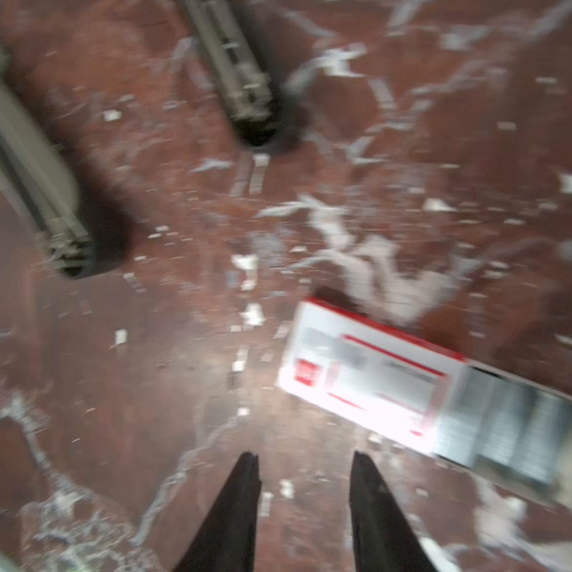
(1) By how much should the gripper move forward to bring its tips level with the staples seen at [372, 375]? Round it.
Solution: 4 cm
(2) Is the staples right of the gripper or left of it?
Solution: Right
